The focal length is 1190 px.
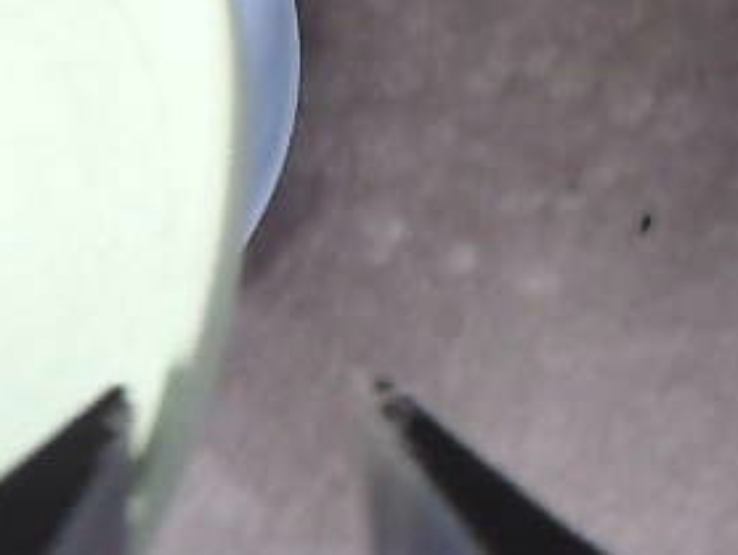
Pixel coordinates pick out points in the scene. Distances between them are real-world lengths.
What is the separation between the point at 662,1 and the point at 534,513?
0.946 ft

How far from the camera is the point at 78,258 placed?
157 millimetres

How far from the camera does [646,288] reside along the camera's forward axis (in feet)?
1.17

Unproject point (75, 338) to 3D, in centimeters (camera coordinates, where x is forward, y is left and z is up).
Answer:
(15.3, 3.8, -0.8)

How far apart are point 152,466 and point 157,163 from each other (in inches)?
1.91

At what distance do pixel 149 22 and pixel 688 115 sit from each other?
24.2 cm

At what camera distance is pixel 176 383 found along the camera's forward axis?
0.12 m

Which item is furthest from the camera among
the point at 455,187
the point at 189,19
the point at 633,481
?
the point at 455,187

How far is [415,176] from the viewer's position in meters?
0.39

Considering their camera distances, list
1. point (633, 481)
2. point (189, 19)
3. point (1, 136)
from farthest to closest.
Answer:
point (633, 481) > point (1, 136) > point (189, 19)

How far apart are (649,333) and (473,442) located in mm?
62

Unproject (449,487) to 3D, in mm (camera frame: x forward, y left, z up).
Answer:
(106, -7, -18)

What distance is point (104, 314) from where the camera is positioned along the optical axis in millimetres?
149

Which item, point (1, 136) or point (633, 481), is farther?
point (633, 481)

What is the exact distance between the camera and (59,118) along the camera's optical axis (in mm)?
163

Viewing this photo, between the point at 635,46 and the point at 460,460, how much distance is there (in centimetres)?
27.4

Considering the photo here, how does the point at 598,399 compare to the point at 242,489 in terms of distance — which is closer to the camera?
the point at 598,399

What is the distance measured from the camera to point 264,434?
15.72 inches

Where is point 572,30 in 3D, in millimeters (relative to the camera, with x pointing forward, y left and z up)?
(368, -62, 76)

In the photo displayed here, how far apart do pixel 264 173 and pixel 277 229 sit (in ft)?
0.08

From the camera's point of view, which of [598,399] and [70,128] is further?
[598,399]

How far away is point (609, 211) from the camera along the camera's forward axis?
36.1cm

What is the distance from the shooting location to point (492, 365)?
0.37 metres
